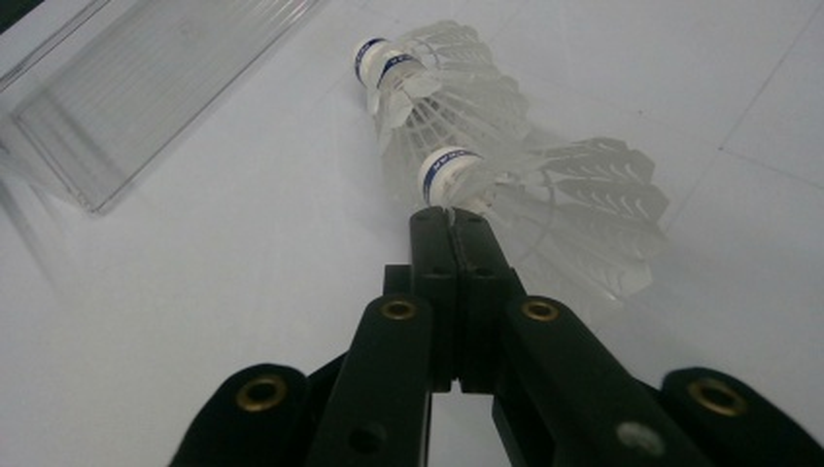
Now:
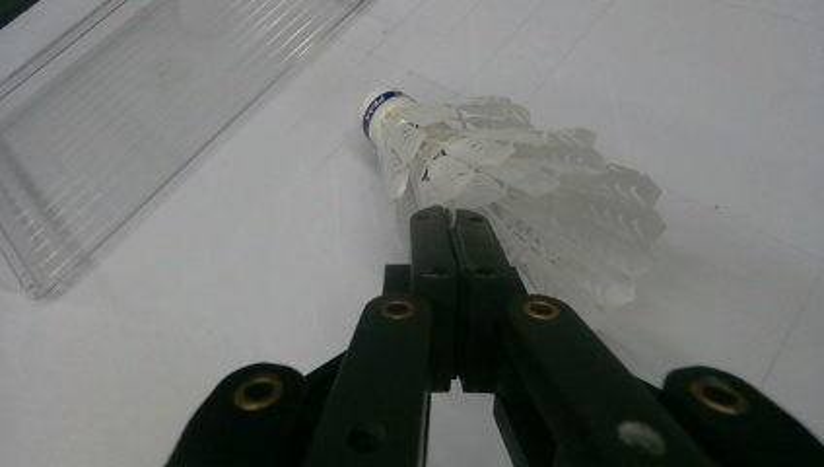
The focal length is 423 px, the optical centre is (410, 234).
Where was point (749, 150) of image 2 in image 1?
[669, 71]
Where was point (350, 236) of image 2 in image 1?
[345, 152]
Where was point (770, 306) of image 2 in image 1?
[672, 186]
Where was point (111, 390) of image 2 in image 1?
[154, 276]
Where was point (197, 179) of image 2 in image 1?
[217, 116]
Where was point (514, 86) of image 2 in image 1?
[482, 29]
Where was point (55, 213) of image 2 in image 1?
[100, 147]
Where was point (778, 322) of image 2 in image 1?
[676, 196]
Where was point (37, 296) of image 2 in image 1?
[91, 211]
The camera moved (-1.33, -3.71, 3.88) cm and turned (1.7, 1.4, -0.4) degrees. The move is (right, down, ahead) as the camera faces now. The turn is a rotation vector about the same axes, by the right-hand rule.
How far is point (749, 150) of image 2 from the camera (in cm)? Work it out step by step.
Same point in image 1: (669, 71)
Lens distortion: small
Without the rotation = (669, 71) rotated by (-1.7, -1.4, 0.4) degrees = (653, 89)
Shift in x = 653 - 749 = -96 px
Pixels from centre = 653 - 410 = 243 px
Depth = (focal length × move right - pixels from centre × move ahead) / shift = (423 × (-1.33) - 243 × 3.88) / (-96) = (-562.59 - 942.84) / (-96) = -1505.43 / (-96) = 15.7 cm
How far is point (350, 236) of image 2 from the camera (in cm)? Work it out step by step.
Same point in image 1: (345, 152)
Lens distortion: small
Without the rotation = (345, 152) rotated by (-1.7, -1.4, 0.4) degrees = (335, 164)
Shift in y = 164 - 236 = -72 px
Pixels from centre = 164 - 234 = -70 px
Depth = (focal length × move down - pixels from centre × move ahead) / shift = (423 × (-3.71) - (-70) × 3.88) / (-72) = (-1569.33 - (-271.6)) / (-72) = -1297.73 / (-72) = 18.0 cm
